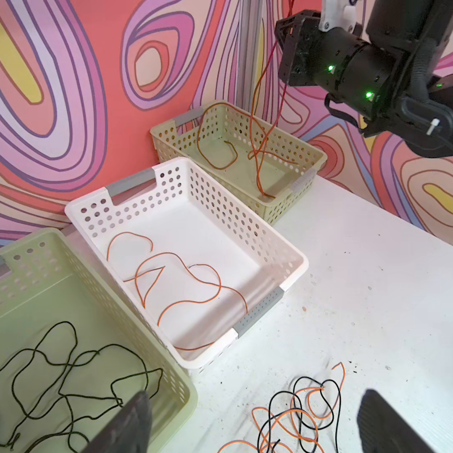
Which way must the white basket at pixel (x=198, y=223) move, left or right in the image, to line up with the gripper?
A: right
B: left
A

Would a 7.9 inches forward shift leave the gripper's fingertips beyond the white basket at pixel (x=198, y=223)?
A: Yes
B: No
B

